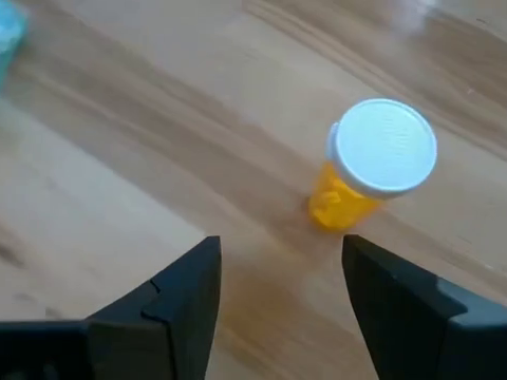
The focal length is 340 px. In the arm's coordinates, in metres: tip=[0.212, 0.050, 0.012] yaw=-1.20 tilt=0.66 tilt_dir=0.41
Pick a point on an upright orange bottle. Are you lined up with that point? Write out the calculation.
Upright orange bottle: pixel (367, 168)
Where the gripper would land if lowered vertically: (283, 257)
Error right in the picture ≈ 0.016 m
Error up in the picture ≈ 0.014 m
Picture right, in the arm's axes = (cos(yaw), sin(yaw)) = (cos(-1.20), sin(-1.20)) = (0.362, -0.932)
Picture up, in the arm's axes = (-sin(yaw), cos(yaw)) = (0.932, 0.362)
Move = error right * picture right + error up * picture up = 0.016 * (0.362, -0.932) + 0.014 * (0.932, 0.362) = (0.019, -0.010) m
Goal = tip + move = (0.212, 0.050) + (0.019, -0.010) = (0.231, 0.040) m
Length of the move = sqrt(0.019^2 + (-0.010)^2) = 0.021 m
Lined up (within 0.02 m)? 0.021 >= 0.02, so no
